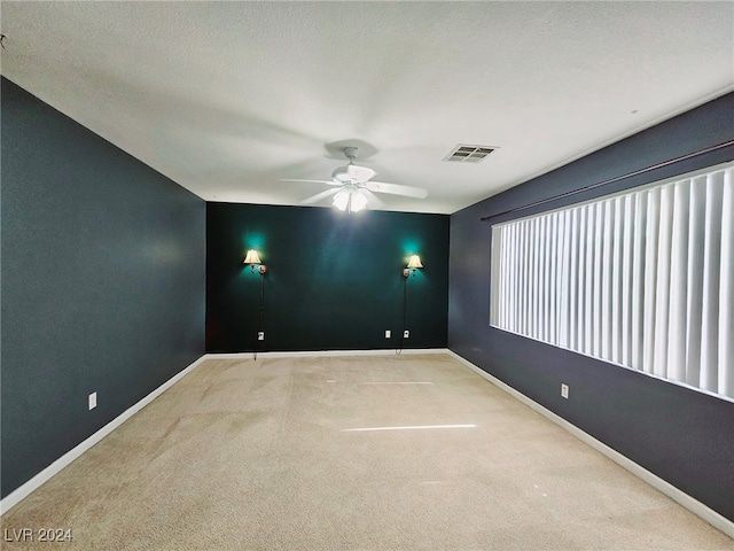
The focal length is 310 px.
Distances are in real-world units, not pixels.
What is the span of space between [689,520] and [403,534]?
170 cm

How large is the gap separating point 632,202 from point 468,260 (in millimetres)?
2662

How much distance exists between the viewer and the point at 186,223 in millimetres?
4203

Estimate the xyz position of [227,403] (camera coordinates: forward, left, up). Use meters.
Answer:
(3.33, 1.50, -1.37)

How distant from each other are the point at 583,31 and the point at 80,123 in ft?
10.5

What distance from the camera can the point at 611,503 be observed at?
194 centimetres

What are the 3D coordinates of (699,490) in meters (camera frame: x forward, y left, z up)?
(1.86, -1.99, -1.29)

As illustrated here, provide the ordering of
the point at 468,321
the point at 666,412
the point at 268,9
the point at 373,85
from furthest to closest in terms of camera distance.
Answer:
the point at 468,321, the point at 666,412, the point at 373,85, the point at 268,9

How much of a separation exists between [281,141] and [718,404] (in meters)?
3.34

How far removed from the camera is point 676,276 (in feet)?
6.59

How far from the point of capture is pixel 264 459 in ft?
7.66

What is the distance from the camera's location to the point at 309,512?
1822 mm

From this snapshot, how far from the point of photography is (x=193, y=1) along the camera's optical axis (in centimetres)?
123

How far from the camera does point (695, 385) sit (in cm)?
190

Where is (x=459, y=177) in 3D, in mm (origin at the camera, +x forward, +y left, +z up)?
(3428, -1020, 1084)

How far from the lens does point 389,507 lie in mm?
1866

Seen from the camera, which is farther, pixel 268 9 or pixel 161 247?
pixel 161 247

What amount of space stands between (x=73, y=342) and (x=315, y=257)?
332 cm

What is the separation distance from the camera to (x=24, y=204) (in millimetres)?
1908

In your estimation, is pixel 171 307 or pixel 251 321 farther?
pixel 251 321

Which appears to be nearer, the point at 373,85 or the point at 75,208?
the point at 373,85

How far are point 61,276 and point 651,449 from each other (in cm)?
429

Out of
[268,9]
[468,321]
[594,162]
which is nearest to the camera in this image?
[268,9]
